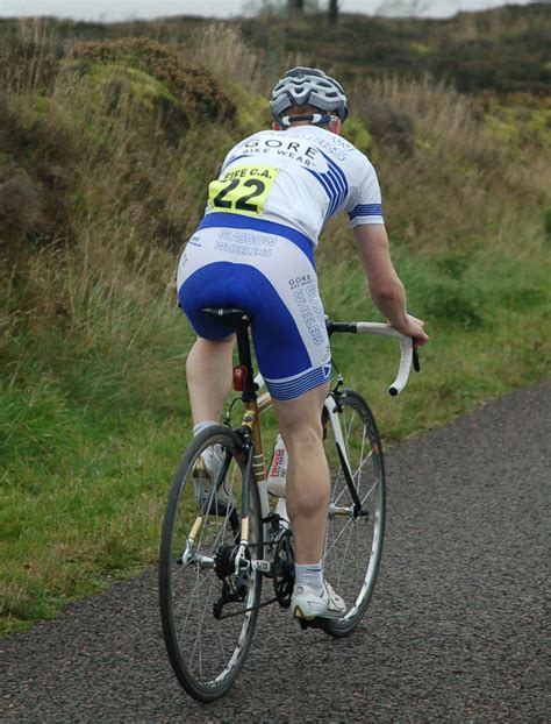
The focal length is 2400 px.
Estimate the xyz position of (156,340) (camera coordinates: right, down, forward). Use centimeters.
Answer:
(-79, -14, 1592)

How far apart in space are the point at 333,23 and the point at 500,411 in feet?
204

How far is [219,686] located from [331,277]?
43.6 feet

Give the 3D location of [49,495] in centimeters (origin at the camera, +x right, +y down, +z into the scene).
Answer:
(-109, 64, 1158)

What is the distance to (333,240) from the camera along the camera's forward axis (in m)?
23.1

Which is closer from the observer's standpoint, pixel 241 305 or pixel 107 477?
pixel 241 305

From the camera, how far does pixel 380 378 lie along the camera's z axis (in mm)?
17349

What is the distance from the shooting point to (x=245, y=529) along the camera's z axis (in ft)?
25.4

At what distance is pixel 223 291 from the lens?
7460mm

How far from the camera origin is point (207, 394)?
8.13 meters

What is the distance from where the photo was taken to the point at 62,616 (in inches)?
360

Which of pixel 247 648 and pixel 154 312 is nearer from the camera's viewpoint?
pixel 247 648

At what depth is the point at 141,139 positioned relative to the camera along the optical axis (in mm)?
21076

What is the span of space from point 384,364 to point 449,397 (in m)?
1.10

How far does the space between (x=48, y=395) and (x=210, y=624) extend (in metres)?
5.86

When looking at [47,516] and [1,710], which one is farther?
[47,516]

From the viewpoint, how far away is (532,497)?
41.6 ft

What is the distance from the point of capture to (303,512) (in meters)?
7.96

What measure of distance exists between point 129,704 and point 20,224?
8.47 meters

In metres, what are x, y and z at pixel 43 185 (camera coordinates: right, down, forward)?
(-1.69, -1.28, 17.43)

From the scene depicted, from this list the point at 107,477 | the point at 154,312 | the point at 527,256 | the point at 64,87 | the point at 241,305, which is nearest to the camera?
the point at 241,305

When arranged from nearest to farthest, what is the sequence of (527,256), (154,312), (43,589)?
(43,589) < (154,312) < (527,256)

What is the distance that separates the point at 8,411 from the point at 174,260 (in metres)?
6.00
